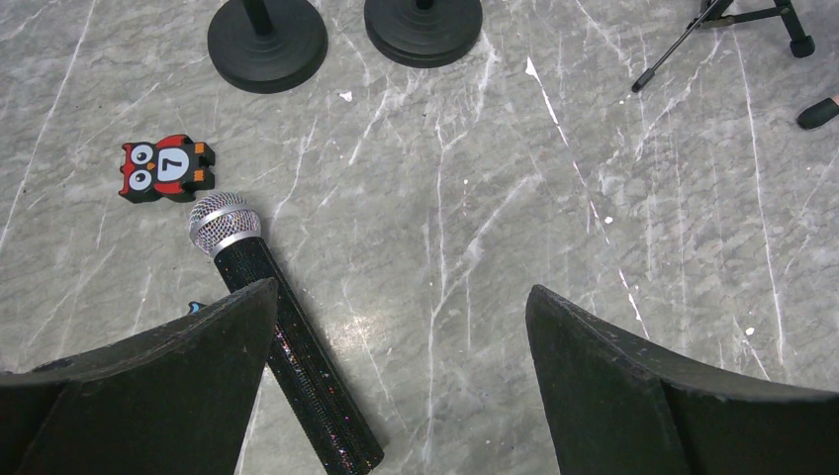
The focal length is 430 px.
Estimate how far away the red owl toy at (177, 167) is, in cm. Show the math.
Actual span ≈ 7.1 cm
Edge pixels: (120, 169), (208, 167)
Span in the image = √((208 − 120)² + (169 − 167)²) = 88 px
Distance = focal length × actual span / span in the image = 430 × 7.1 / 88 = 34.7 cm
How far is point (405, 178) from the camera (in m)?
0.374
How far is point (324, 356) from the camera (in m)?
0.302
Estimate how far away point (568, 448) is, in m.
0.108
